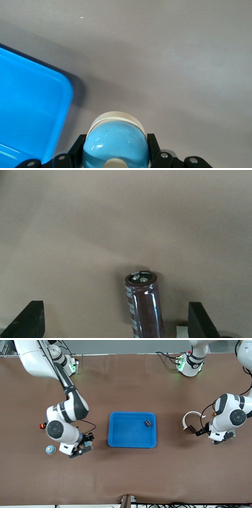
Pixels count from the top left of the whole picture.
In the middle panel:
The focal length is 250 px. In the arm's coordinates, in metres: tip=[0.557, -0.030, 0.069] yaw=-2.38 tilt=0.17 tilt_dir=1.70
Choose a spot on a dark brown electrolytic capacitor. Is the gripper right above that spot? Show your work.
Dark brown electrolytic capacitor: at (145, 307)
Going straight down, the gripper lands at: (126, 276)
Error right in the picture ≈ 0.018 m
Error up in the picture ≈ -0.022 m
Picture right, in the arm's axes = (cos(yaw), sin(yaw)) = (cos(-2.38), sin(-2.38)) = (-0.724, -0.690)
Picture up, in the arm's axes = (-sin(yaw), cos(yaw)) = (0.690, -0.724)
Move = error right · picture right + error up · picture up = 0.018 · (-0.724, -0.690) + (-0.022) · (0.690, -0.724) = (-0.028, 0.004) m
New position = tip + move = (0.557, -0.030) + (-0.028, 0.004) = (0.529, -0.026) m
Distance to move = √((-0.028)² + 0.004²) = 0.028 m
Lined up (within 0.02 m)? 0.028 ≥ 0.02, so no
